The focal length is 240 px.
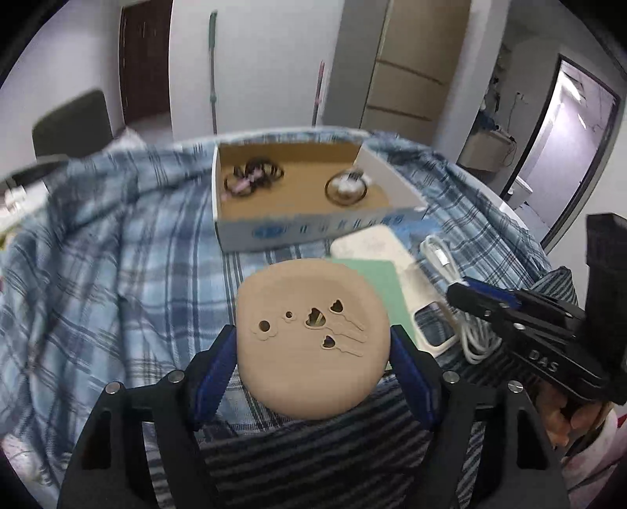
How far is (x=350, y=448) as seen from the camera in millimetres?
104

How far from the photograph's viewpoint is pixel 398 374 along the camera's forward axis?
9.4 cm

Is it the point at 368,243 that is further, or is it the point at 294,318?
the point at 368,243

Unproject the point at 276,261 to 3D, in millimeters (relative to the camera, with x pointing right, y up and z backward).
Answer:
(-35, 3, -228)

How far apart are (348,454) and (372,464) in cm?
1.7

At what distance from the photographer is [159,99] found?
2422 millimetres

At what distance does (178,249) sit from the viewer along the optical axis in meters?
0.218

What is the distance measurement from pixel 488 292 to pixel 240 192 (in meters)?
0.288

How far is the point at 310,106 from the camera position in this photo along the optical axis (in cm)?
127.2

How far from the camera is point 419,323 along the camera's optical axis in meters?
0.191

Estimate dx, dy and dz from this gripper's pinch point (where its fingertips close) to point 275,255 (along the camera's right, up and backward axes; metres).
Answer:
(-0.037, 0.044, -0.102)

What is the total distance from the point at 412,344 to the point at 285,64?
1493 millimetres

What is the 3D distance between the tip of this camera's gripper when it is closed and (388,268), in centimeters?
10.2

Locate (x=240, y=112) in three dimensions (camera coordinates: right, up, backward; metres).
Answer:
(-0.423, 0.883, -1.148)

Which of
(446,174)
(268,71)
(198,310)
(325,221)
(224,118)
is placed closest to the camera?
(198,310)

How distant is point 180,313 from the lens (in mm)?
174

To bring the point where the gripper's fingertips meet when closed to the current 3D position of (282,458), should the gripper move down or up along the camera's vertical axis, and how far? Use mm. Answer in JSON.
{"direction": "down", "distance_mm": 67}

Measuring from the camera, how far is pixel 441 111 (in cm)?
104.7

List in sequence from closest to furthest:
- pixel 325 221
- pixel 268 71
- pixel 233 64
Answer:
pixel 325 221, pixel 233 64, pixel 268 71

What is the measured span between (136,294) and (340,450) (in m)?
0.206

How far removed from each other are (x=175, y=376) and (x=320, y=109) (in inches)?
64.88

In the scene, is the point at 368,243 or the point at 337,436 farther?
the point at 368,243

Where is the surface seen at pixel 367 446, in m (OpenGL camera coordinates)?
(0.031, -0.104, -0.106)

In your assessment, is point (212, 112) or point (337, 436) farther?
point (212, 112)

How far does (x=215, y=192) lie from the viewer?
213 mm

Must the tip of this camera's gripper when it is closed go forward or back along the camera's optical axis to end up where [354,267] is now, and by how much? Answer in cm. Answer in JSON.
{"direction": "forward", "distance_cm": 6.4}

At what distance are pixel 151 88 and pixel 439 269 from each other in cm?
414.8
